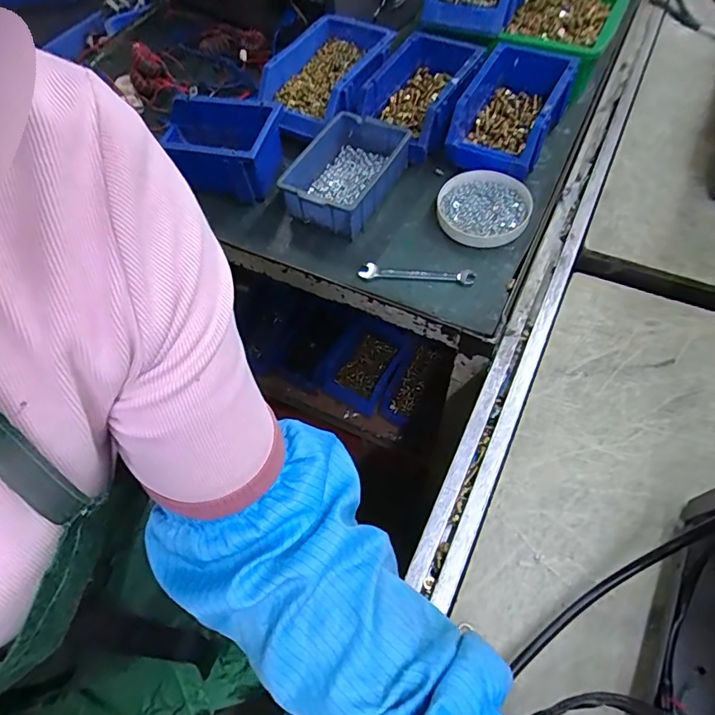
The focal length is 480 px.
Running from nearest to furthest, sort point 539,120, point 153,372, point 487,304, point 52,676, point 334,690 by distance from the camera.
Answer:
1. point 153,372
2. point 334,690
3. point 52,676
4. point 487,304
5. point 539,120

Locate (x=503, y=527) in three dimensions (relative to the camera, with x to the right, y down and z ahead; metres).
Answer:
(0.123, 0.143, 0.405)

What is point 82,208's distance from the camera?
161mm

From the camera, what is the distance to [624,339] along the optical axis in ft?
1.587

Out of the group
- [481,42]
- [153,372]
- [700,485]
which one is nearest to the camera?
[153,372]

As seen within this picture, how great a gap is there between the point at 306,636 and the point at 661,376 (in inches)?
15.86

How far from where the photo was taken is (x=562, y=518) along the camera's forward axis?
404 millimetres

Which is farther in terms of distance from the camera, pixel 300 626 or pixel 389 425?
pixel 389 425

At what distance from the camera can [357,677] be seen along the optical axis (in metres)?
0.241

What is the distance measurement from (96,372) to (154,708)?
0.524 m

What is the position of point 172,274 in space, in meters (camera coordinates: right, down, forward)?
(-0.073, -0.033, 0.189)

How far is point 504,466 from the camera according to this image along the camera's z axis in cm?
42.9

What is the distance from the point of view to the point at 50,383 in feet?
0.565

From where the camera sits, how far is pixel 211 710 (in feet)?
1.704

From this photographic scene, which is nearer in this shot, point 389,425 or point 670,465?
point 670,465

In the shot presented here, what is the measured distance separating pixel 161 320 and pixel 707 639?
0.418 meters

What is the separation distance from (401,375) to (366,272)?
36.1cm

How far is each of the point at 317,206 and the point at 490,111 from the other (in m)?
0.278

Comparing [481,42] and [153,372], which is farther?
[481,42]

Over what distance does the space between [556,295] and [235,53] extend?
59.1 centimetres

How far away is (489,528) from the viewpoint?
0.406m

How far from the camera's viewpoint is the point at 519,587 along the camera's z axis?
380 millimetres

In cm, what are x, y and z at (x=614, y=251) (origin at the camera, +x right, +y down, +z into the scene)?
(29.7, -12.3, 55.5)
